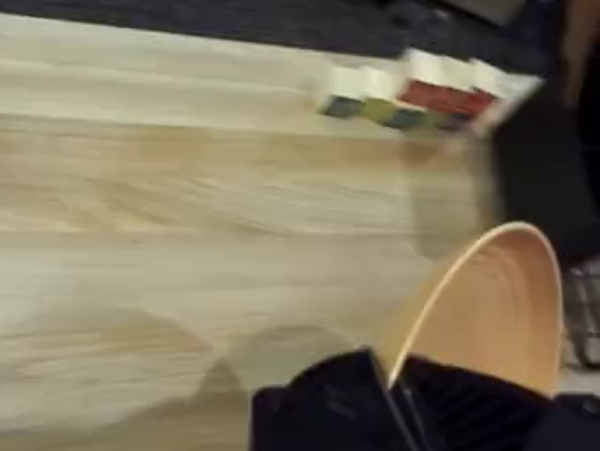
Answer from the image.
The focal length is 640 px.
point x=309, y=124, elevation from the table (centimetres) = 0.0
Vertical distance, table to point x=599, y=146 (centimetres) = 10.3
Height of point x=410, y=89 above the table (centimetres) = 4.9
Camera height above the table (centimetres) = 43.4
